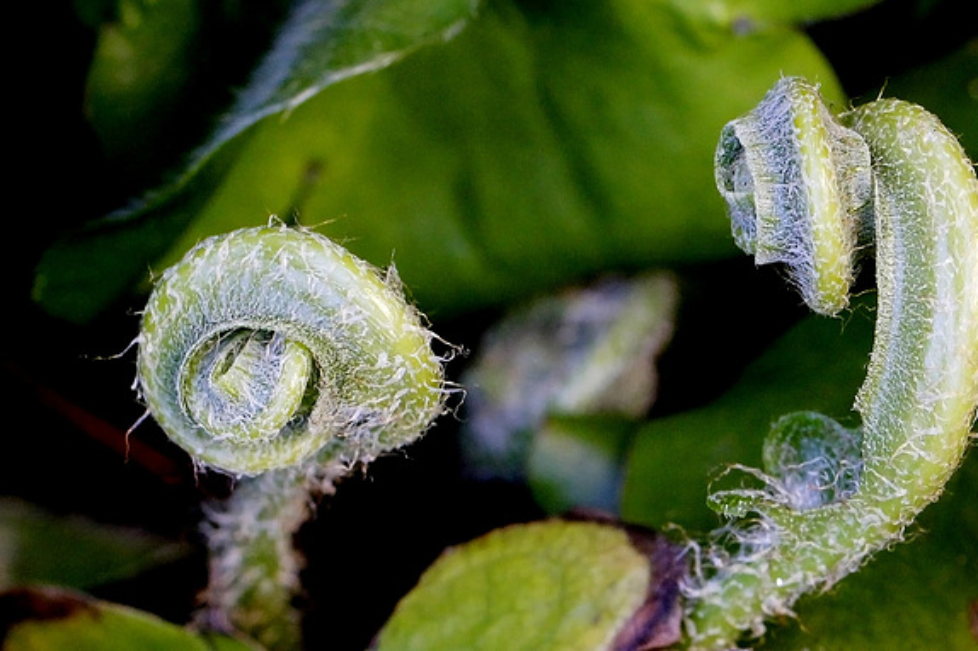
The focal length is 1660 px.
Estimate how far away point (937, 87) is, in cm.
11.1
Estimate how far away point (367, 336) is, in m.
0.07
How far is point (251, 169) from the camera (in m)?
0.11
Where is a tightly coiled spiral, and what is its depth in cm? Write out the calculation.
Location: (283, 355)
Edges: (140, 331), (443, 385)
Span in the image = √((443 − 140)² + (385 − 331)²) = 308 px
Physical span ≈ 1.4 cm
Depth = focal length × physical span ÷ span in the image = 1660 × 1.4 ÷ 308 = 7.5 cm
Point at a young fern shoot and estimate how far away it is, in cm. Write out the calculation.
Location: (908, 365)
Edges: (760, 631), (888, 99)
Span in the image = √((888 − 760)² + (631 − 99)²) = 547 px
Physical span ≈ 2.5 cm
Depth = focal length × physical span ÷ span in the image = 1660 × 2.5 ÷ 547 = 7.6 cm
